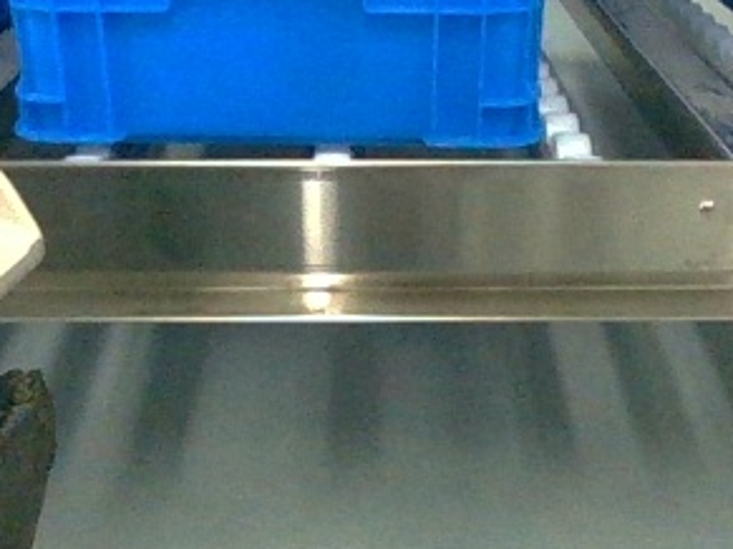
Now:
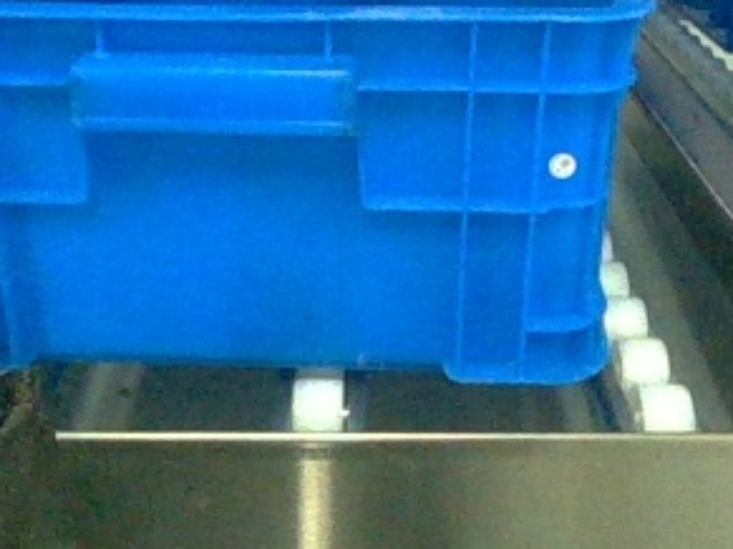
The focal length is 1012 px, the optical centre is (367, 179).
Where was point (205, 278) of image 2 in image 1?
[250, 70]
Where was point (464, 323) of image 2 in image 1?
[437, 103]
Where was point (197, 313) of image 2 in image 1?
[244, 98]
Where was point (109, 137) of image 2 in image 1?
out of view
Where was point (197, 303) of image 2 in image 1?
[244, 90]
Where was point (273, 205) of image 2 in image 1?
[300, 11]
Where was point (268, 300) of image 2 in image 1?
[295, 87]
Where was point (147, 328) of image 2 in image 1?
[207, 111]
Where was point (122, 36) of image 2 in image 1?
out of view
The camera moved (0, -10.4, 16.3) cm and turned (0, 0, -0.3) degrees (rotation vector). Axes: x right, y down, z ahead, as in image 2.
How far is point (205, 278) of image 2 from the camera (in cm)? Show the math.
Same point in image 1: (250, 70)
Lens distortion: small
Corrected for the turn = (250, 70) rotated by (0, 0, 0.3) degrees = (251, 69)
Shift in y = 69 - 278 = -209 px
Pixels from centre = 69 - 179 = -110 px
Depth = (focal length · move down - pixels from centre · move ahead) / shift = (1012 · (-10.4) - (-110) · 16.3) / (-209) = (-10524.8 - (-1793)) / (-209) = -8731.8 / (-209) = 41.8 cm
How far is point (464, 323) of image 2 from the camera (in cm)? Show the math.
Same point in image 1: (437, 103)
Lens distortion: small
Corrected for the turn = (437, 103) rotated by (0, 0, 0.3) degrees = (437, 103)
Shift in y = 103 - 323 = -220 px
Pixels from centre = 103 - 179 = -76 px
Depth = (focal length · move down - pixels from centre · move ahead) / shift = (1012 · (-10.4) - (-76) · 16.3) / (-220) = (-10524.8 - (-1238.8)) / (-220) = -9286 / (-220) = 42.2 cm
